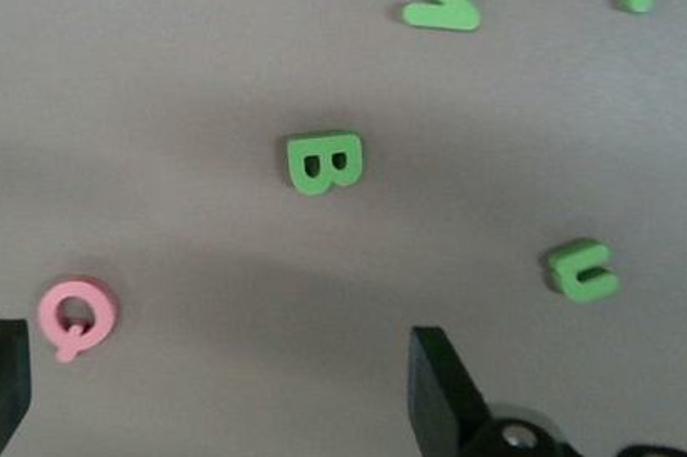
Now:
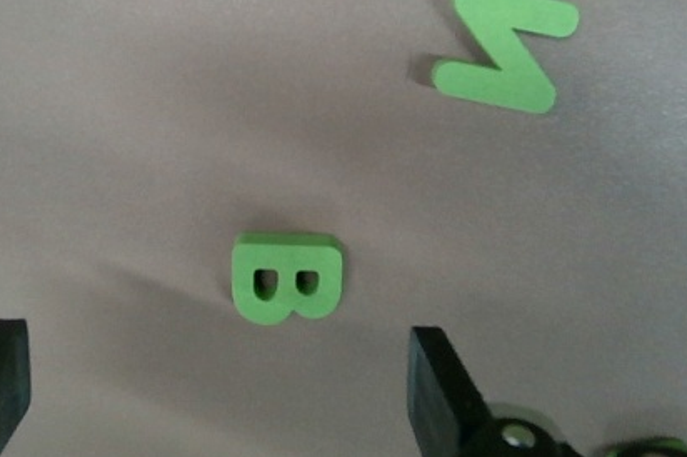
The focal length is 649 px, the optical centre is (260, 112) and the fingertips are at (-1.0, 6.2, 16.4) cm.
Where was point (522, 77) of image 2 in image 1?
[458, 8]
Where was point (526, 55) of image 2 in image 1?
out of view
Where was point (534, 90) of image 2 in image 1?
[466, 15]
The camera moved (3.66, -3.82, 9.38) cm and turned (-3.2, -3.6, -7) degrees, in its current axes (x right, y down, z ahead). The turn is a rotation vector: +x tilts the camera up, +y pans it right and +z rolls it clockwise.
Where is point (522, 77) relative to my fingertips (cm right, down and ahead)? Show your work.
Same point in image 1: (458, 8)
Lens distortion: small
Corrected for the turn = (458, 8) rotated by (3.2, 3.6, 7) degrees = (520, -4)
Parallax in y = -4 - 77 = -81 px
Pixels from centre = -4 - 112 = -116 px
Depth = (focal length * move down - pixels from centre * move ahead) / parallax = (649 * (-3.82) - (-116) * 9.38) / (-81) = (-2479.18 - (-1088.08)) / (-81) = -1391.1 / (-81) = 17.2 cm
Right of the camera = (x - centre x) * depth / focal length = (522 - 260) * 17.2 / 649 = 6.9 cm
Down from the camera = (y - centre y) * depth / focal length = (77 - 112) * 17.2 / 649 = -0.9 cm
From the fingertips = (right, down, depth) - fingertips = (6.9, -0.9, 17.2) - (-1.0, 6.2, 16.4) = (7.9, -7.1, 0.8) cm
Between the fingers? no
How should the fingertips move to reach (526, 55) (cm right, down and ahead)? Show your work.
Same point in image 1: out of view, so can't triangulate
Depth ≈ 16.7 cm
Right of the camera = (x - centre x) * depth / focal length = (526 - 260) * 16.7 / 649 = 6.8 cm
Down from the camera = (y - centre y) * depth / focal length = (55 - 112) * 16.7 / 649 = -1.5 cm
From the fingertips = (right, down, depth) - fingertips = (6.8, -1.5, 16.7) - (-1.0, 6.2, 16.4) = (7.8, -7.7, 0.3) cm
Between the fingers? no
